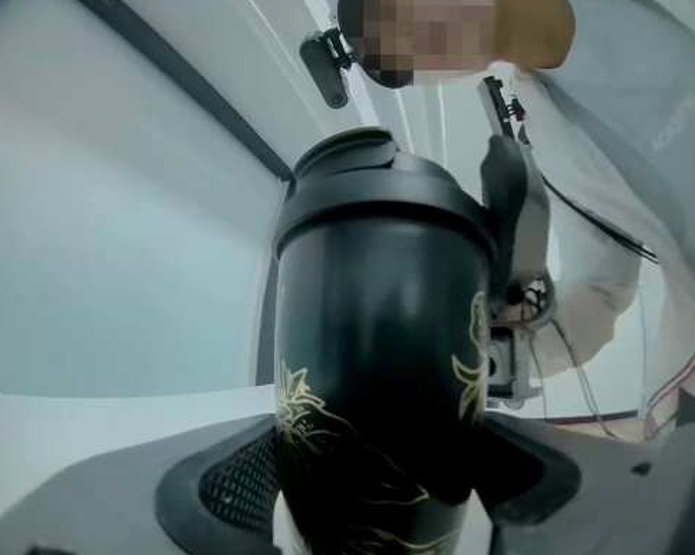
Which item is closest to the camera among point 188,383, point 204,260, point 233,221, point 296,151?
point 188,383

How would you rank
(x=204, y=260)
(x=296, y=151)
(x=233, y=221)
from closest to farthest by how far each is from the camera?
(x=204, y=260) → (x=233, y=221) → (x=296, y=151)

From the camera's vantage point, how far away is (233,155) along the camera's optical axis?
0.873 metres

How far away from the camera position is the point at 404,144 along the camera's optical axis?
1.131 meters

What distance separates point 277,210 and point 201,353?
0.741 m

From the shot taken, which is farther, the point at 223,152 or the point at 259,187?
the point at 259,187

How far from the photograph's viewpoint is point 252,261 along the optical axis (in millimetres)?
970

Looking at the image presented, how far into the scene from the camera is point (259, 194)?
40.33 inches

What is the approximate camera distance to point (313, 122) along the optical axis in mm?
878

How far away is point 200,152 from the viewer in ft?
2.374

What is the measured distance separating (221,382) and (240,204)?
0.748 m

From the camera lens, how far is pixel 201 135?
718 millimetres

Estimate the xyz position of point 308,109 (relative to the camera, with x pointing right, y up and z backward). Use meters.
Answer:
(-0.178, 0.704, -0.810)

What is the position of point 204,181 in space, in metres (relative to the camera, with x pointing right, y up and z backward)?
(-0.551, 0.378, -0.753)

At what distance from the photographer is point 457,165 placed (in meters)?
1.121

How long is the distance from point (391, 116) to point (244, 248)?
956 millimetres

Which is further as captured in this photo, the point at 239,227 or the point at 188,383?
the point at 239,227

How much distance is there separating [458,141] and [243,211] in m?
1.103

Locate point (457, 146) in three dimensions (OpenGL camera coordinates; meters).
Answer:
(0.562, 0.720, -1.000)

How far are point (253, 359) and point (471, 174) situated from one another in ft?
5.164

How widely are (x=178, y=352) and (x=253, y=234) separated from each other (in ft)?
1.928

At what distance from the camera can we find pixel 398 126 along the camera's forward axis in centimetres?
102.7
